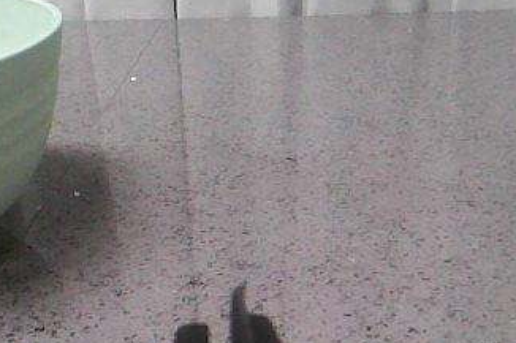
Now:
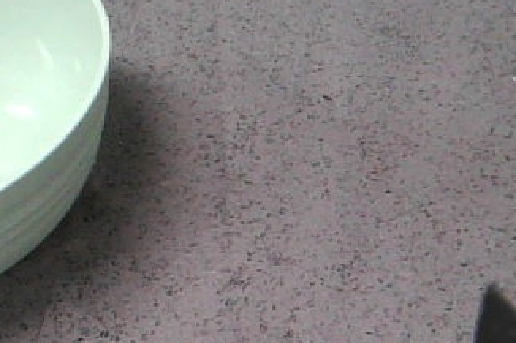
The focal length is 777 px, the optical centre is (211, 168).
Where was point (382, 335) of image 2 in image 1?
[362, 316]
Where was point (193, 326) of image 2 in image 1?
[145, 318]
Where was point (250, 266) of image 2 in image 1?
[211, 271]
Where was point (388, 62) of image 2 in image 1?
[350, 136]
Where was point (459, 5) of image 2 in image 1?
[415, 102]
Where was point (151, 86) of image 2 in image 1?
[111, 158]
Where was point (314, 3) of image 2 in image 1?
[274, 106]
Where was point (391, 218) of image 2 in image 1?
[364, 232]
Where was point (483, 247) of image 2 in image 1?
[467, 248]
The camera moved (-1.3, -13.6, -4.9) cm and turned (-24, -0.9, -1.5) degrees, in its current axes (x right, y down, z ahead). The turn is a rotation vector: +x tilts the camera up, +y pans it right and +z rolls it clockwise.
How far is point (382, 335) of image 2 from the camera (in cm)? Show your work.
Same point in image 1: (362, 316)
Lens distortion: small
With the camera's turn undone = (362, 316) rotated by (24, 0.9, 1.5) degrees = (377, -10)
Disparity in y = -10 - 335 = -345 px
Pixels from centre = -10 - 168 = -178 px
Depth = (focal length * move down - pixels from centre * move ahead) / disparity = (777 * (-13.6) - (-178) * (-4.9)) / (-345) = (-10567.2 - 872.2) / (-345) = -11439.4 / (-345) = 33.2 cm
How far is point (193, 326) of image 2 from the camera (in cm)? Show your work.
Same point in image 1: (145, 318)
Lens distortion: small
With the camera's turn undone = (145, 318) rotated by (24, 0.9, 1.5) degrees = (157, -14)
Disparity in y = -14 - 326 = -340 px
Pixels from centre = -14 - 168 = -182 px
Depth = (focal length * move down - pixels from centre * move ahead) / disparity = (777 * (-13.6) - (-182) * (-4.9)) / (-340) = (-10567.2 - 891.8) / (-340) = -11459 / (-340) = 33.7 cm
